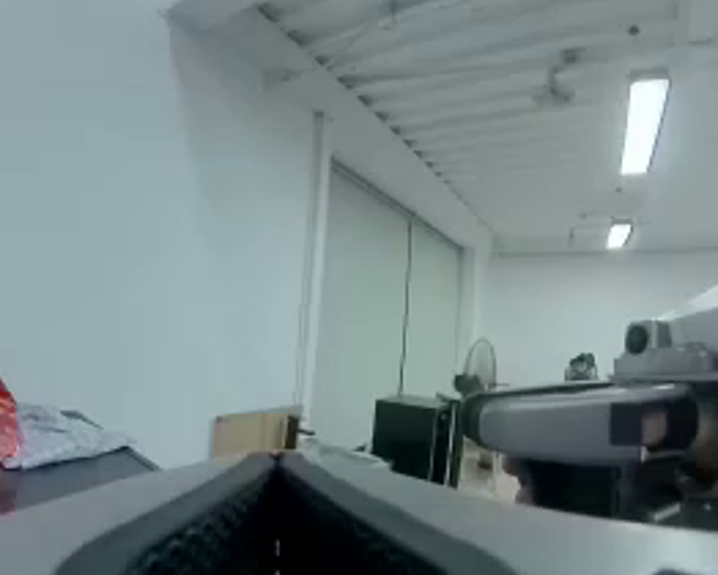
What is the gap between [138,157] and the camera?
130.2 cm

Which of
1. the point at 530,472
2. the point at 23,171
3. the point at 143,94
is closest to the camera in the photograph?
the point at 530,472

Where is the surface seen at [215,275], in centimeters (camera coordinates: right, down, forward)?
(-60.0, -4.8, 165.6)

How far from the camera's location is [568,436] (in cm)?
17.6

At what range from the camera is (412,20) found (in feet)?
5.921

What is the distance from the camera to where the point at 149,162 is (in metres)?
1.346

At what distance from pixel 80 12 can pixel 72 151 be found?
532 millimetres

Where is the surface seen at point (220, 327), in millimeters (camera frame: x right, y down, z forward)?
(-584, 177, 1687)

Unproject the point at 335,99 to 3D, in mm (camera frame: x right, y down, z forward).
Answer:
(-113, -1144, 2373)

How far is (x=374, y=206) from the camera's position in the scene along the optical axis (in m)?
3.208

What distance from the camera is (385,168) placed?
10.003 feet

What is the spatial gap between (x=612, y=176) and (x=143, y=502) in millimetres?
4021

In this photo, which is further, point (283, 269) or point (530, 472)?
point (283, 269)

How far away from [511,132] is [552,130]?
0.283m

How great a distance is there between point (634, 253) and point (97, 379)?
5.129m

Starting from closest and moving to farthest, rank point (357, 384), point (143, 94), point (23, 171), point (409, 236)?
point (23, 171) → point (143, 94) → point (357, 384) → point (409, 236)

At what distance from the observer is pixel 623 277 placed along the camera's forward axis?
14.467 feet

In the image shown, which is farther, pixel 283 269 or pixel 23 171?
pixel 283 269

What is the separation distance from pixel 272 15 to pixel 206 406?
1.884m

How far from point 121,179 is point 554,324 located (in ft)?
15.144

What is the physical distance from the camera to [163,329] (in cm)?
142.7

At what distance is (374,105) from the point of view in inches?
101.62

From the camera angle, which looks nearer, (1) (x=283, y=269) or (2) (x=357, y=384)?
(1) (x=283, y=269)
